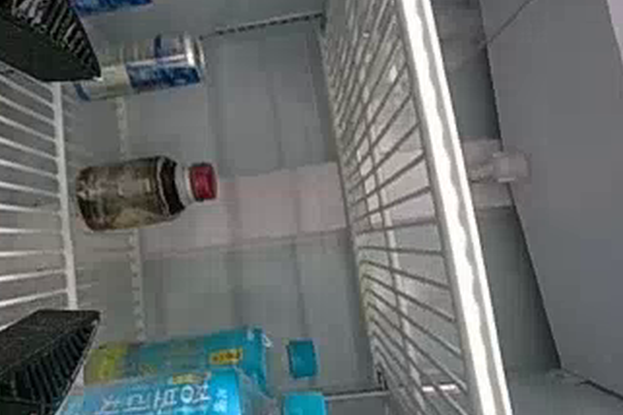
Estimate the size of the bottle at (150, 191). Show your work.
True size ≈ 13.0 cm
Edges: (79, 203), (217, 180)
Size in pixels = sqrt((217 - 79)^2 + (203 - 180)^2) = 140 px
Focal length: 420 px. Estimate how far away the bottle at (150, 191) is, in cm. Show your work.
Depth = focal length * true size / size in pixels = 420 * 13.0 / 140 = 39.0 cm
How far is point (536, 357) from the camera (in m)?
0.490
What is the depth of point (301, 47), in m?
0.568
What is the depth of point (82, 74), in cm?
16.8
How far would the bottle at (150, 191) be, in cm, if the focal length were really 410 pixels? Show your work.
Depth = focal length * true size / size in pixels = 410 * 13.0 / 140 = 38.1 cm
